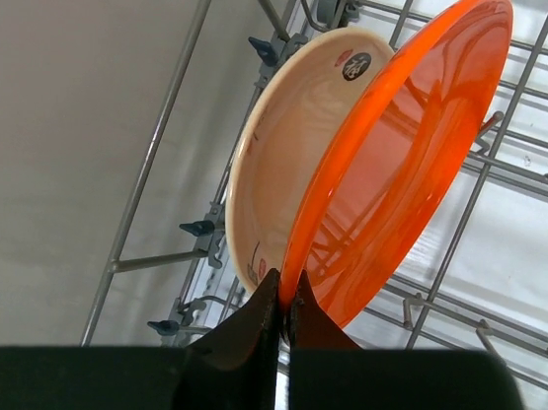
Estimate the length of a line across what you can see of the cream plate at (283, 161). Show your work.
True size: about 11.6 cm
Edges: (230, 257), (351, 27)
Size in pixels = sqrt((351 - 230)^2 + (257 - 27)^2) = 260 px
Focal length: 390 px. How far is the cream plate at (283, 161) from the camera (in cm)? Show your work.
Distance = focal length * true size / size in pixels = 390 * 11.6 / 260 = 17.4 cm
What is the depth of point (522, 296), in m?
0.270
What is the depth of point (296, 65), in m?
0.157
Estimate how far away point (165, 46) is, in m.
0.246
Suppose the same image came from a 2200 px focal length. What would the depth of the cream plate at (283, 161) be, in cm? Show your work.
Distance = focal length * true size / size in pixels = 2200 * 11.6 / 260 = 98.2 cm
